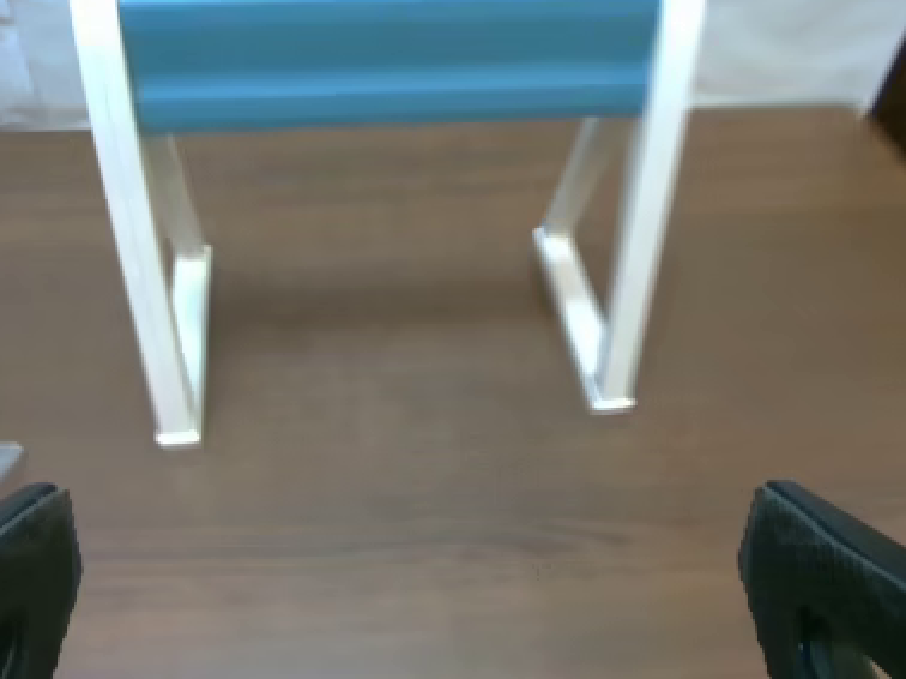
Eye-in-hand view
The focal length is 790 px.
Determine whether the blue-barred stand located at (391, 44) is within 700 mm of the end-effector fingertips. (Y/N)
=> Y
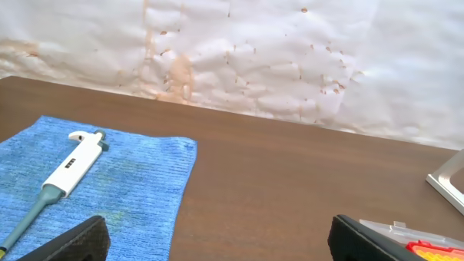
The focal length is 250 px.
Determine whether the pipette located at (73, 166) is within 140 mm of the end-effector fingertips. (Y/N)
=> N
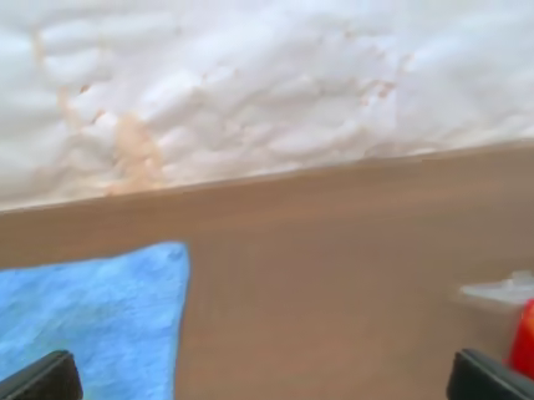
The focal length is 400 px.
Determine whether the blue cloth located at (28, 343) is within 590 mm of the end-effector fingertips. (Y/N)
=> Y
